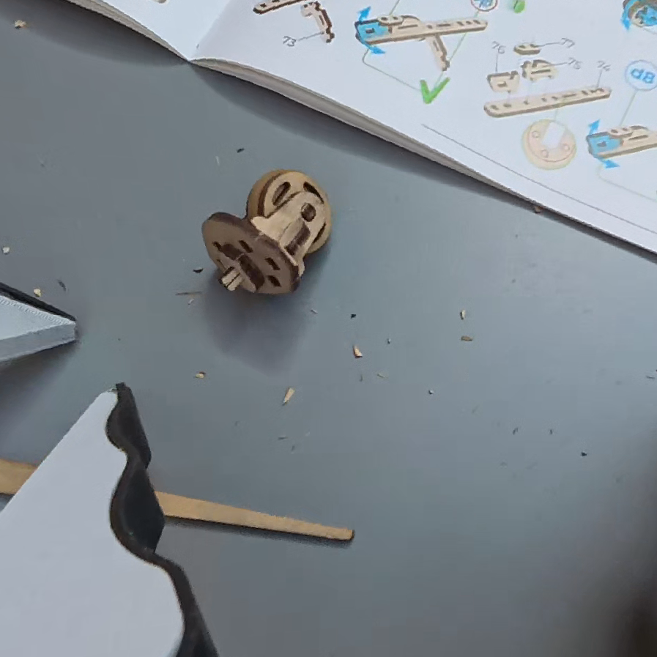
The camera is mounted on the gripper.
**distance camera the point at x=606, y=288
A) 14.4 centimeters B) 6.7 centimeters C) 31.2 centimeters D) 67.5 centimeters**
A)

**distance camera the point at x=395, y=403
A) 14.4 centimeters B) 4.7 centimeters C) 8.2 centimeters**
A)

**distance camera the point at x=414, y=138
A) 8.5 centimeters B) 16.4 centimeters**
B)

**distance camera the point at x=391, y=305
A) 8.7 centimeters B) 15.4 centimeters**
B)

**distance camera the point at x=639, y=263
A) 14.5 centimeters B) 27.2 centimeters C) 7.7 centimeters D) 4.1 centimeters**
A)

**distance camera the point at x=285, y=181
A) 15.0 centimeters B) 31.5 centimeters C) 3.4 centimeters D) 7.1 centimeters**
A)

